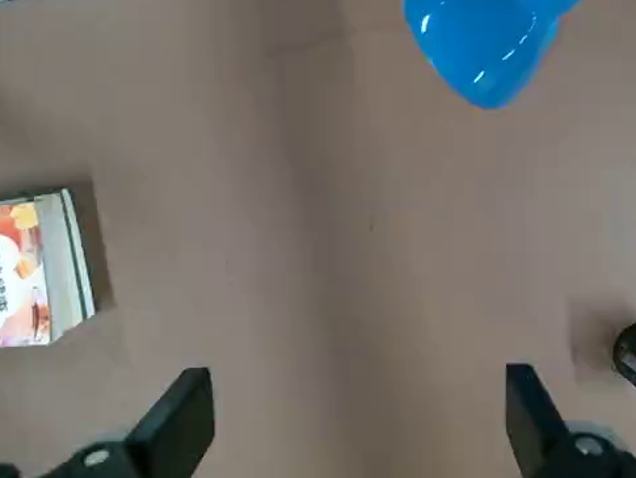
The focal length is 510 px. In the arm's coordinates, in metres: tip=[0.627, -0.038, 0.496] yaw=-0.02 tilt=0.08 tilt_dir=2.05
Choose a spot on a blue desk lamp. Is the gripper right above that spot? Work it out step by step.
Blue desk lamp: at (483, 17)
Where the gripper would land: (402, 217)
Error right in the image ≈ 0.060 m
Error up in the image ≈ 0.157 m
Image right, in the arm's axes = (cos(yaw), sin(yaw)) = (cos(-0.02), sin(-0.02)) = (1.000, -0.020)
Image up, in the arm's axes = (-sin(yaw), cos(yaw)) = (0.020, 1.000)
Move = error right · image right + error up · image up = 0.060 · (1.000, -0.020) + 0.157 · (0.020, 1.000) = (0.063, 0.156) m
New position = tip + move = (0.627, -0.038) + (0.063, 0.156) = (0.690, 0.118) m
Length of the move = √(0.063² + 0.156²) = 0.168 m
Lined up (within 0.02 m)? 0.168 ≥ 0.02, so no
